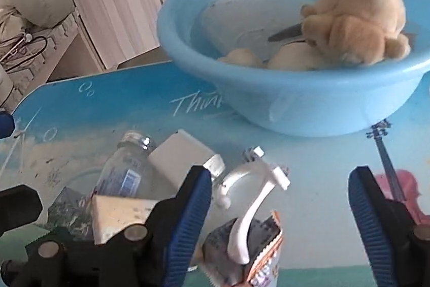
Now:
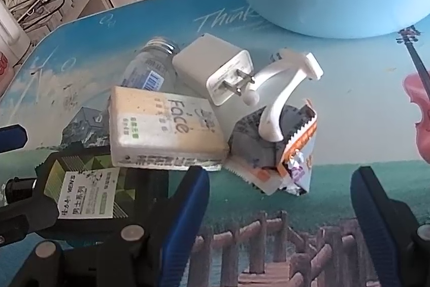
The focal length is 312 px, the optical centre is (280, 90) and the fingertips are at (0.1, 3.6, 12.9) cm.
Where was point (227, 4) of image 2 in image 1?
[202, 88]
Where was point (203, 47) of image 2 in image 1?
[177, 146]
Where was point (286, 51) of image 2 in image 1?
[257, 152]
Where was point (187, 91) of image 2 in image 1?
[163, 190]
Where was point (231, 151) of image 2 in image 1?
[204, 257]
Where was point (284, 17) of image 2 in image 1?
[256, 117]
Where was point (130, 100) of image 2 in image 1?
[110, 213]
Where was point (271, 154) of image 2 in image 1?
[239, 271]
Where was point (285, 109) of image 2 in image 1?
[253, 224]
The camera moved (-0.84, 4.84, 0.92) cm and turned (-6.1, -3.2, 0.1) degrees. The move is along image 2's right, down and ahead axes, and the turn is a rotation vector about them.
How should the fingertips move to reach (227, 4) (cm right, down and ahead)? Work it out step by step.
Match in image 1: (202, 88)
Lens distortion: small
Without the rotation = (202, 88) rotated by (6.1, 3.2, -0.1) degrees = (220, 55)
Shift in y = 55 − 4 = 51 px
Pixels from centre = 55 − 90 = -35 px
Depth = (focal length × move down − pixels from centre × move ahead) ÷ shift = (312 × 4.84 − (-35) × 0.92) ÷ 51 = (1510.08 − (-32.2)) ÷ 51 = 1542.28 ÷ 51 = 30.2 cm
Right of the camera ≈ -5.3 cm
Down from the camera ≈ -8.6 cm
From the fingertips = (right, down, depth) − fingertips = (-5.3, -8.6, 30.2) − (0.1, 3.6, 12.9) = (-5.4, -12.2, 17.3) cm
Between the fingers? no
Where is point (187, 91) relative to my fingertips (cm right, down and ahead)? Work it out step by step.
Match in image 1: (163, 190)
Lens distortion: too large to triangulate
Estimated depth ≈ 20.3 cm
Right of the camera ≈ -6.2 cm
Down from the camera ≈ 0.1 cm
From the fingertips = (right, down, depth) − fingertips = (-6.2, 0.1, 20.3) − (0.1, 3.6, 12.9) = (-6.3, -3.5, 7.4) cm
Between the fingers? no
